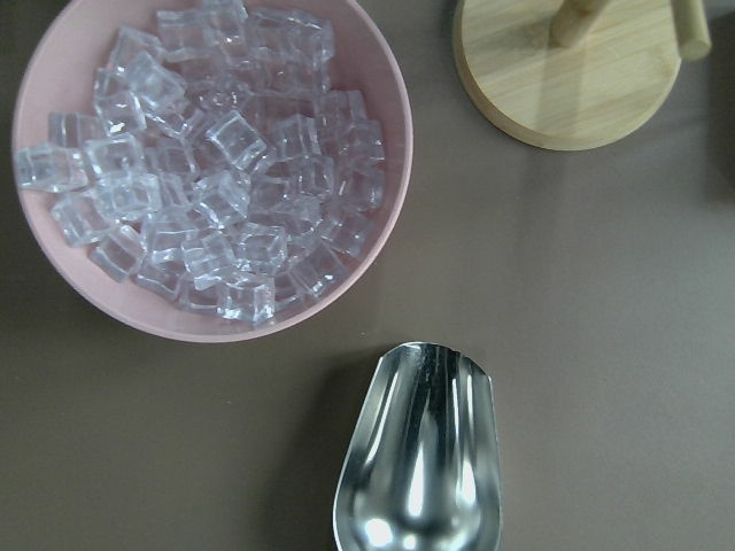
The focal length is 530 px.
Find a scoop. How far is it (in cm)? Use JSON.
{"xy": [440, 502], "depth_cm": 35.4}
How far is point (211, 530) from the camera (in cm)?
38.3
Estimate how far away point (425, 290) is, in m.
0.404
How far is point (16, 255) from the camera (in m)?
0.391
